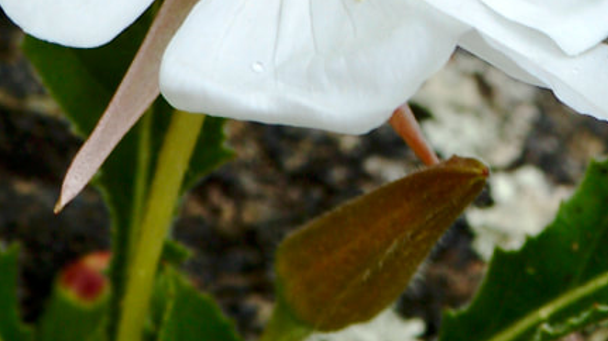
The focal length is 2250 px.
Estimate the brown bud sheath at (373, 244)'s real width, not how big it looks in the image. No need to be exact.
1 cm.
